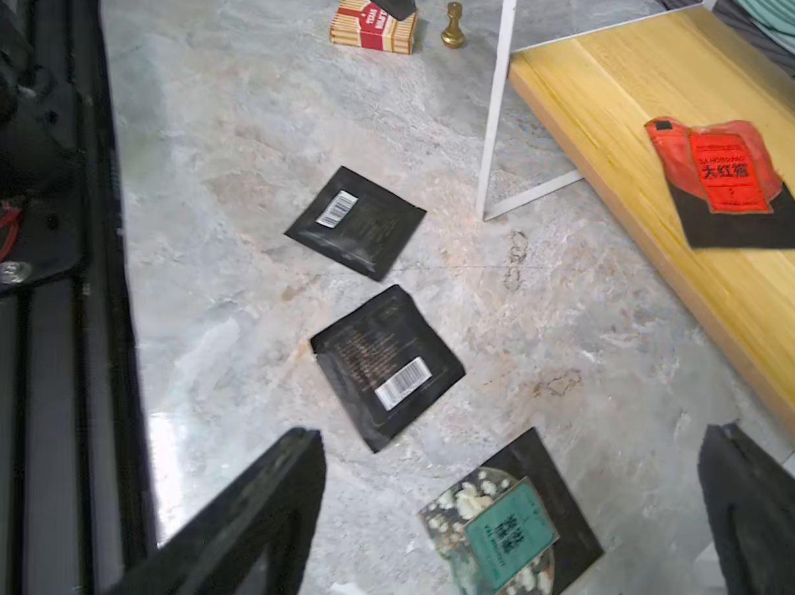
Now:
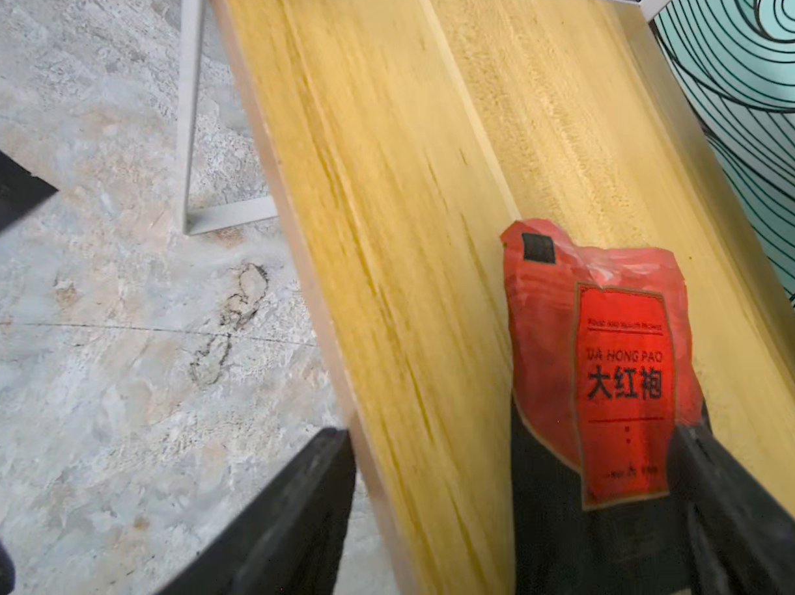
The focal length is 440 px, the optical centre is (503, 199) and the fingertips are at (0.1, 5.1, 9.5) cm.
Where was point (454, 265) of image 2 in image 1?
[627, 140]
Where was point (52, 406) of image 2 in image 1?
[455, 301]
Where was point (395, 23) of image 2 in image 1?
[573, 61]
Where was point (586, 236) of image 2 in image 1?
[691, 122]
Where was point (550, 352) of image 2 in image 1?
[680, 162]
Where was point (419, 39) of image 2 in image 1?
[584, 64]
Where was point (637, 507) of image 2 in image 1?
[744, 214]
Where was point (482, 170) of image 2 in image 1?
[629, 106]
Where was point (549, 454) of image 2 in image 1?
[690, 194]
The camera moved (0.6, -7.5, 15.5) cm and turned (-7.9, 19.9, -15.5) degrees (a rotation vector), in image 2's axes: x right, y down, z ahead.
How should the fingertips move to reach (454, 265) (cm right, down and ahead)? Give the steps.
In image 1: (627, 140)
Lens distortion: small, but non-square pixels can throw off triangulation
Depth ≈ 10.8 cm
Right of the camera = (x - centre x) · depth / focal length = (454 - 503) · 10.8 / 440 = -1.2 cm
Down from the camera = (y - centre y) · depth / focal length = (265 - 199) · 10.8 / 440 = 1.6 cm
Offset = (right, down, depth) - fingertips = (-1.2, 1.6, 10.8) - (0.1, 5.1, 9.5) = (-1.3, -3.5, 1.3) cm
Between the fingers? no
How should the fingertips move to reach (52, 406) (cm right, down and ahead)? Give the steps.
In image 1: (455, 301)
Lens distortion: small
Without the rotation = (455, 301) rotated by (7.9, -19.9, 15.5) degrees = (271, 207)
Disparity in x = 271 - 52 = 219 px
Pixels from centre = 271 - 503 = -232 px
Depth = (focal length · move right - pixels from centre · move ahead) / disparity = (440 · 0.6 - (-232) · 15.5) / 219 = (264 - (-3596)) / 219 = 3860 / 219 = 17.6 cm
Right of the camera ≈ -18.2 cm
Down from the camera ≈ 7.8 cm
Offset = (right, down, depth) - fingertips = (-18.2, 7.8, 17.6) - (0.1, 5.1, 9.5) = (-18.3, 2.7, 8.1) cm
Between the fingers? no
